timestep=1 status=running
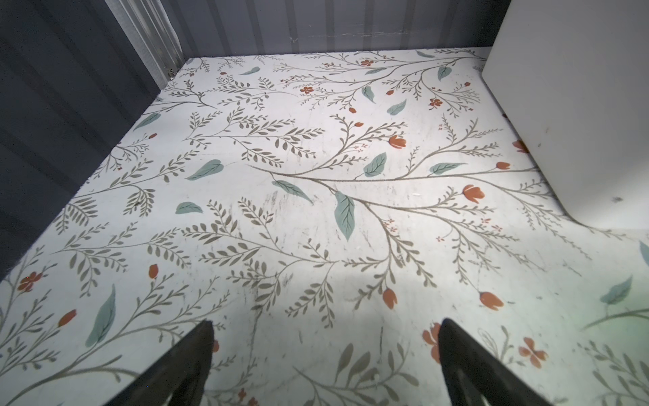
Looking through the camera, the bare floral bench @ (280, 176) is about 19.5 centimeters away.
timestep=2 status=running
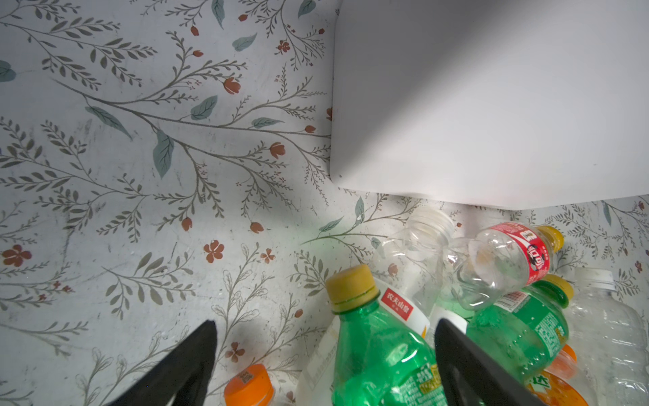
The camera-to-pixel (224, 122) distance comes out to 21.8 centimeters.
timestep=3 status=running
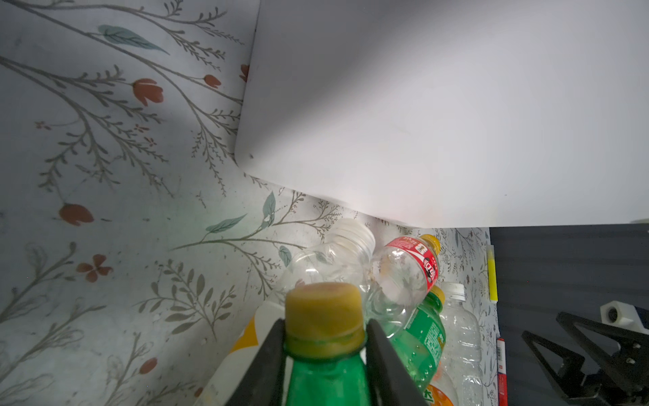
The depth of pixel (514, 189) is 13.6 centimeters.
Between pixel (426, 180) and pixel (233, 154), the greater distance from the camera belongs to pixel (233, 154).
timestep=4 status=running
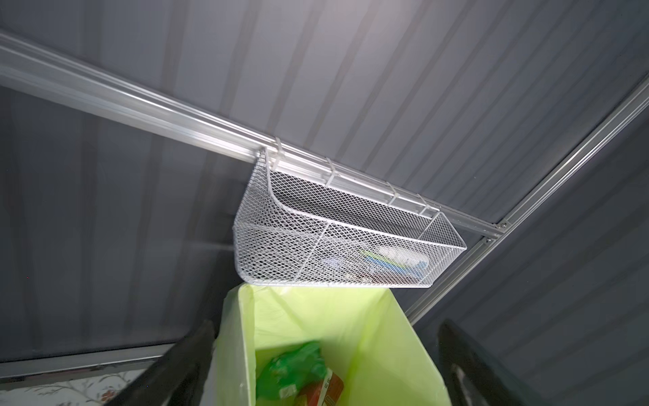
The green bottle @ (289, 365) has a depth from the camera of 43.8 centimeters.
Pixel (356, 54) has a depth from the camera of 27.8 centimeters.
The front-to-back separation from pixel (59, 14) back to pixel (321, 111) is 12.2 centimeters.
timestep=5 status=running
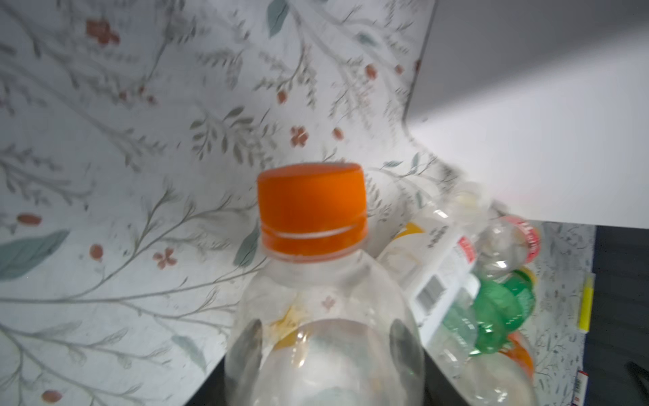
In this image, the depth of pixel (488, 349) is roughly 23.6 centimeters.
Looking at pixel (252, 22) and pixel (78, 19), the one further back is pixel (252, 22).
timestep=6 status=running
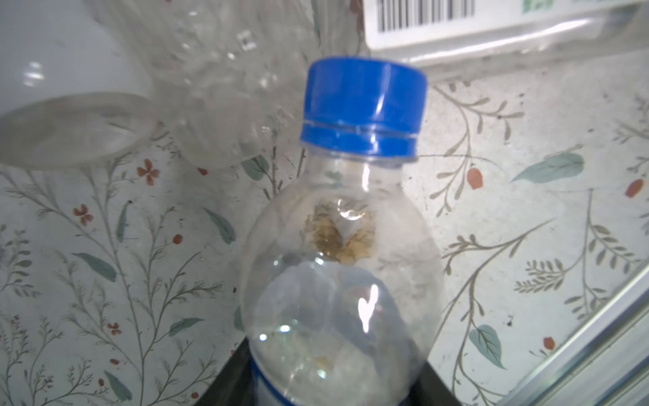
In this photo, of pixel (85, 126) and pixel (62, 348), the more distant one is pixel (62, 348).
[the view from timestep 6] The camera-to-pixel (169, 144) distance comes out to 13.4 centimeters.
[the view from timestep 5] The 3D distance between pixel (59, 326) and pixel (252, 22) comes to 21.4 centimeters.
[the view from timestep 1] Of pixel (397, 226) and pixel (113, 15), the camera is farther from pixel (113, 15).
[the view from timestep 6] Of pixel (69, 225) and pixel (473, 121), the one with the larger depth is pixel (69, 225).
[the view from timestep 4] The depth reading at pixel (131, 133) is 24.6 centimeters.
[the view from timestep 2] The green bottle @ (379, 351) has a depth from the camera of 12.8 centimeters.
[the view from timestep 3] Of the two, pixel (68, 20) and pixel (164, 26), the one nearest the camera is pixel (68, 20).
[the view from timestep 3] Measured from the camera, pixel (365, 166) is 13.1 centimeters away.
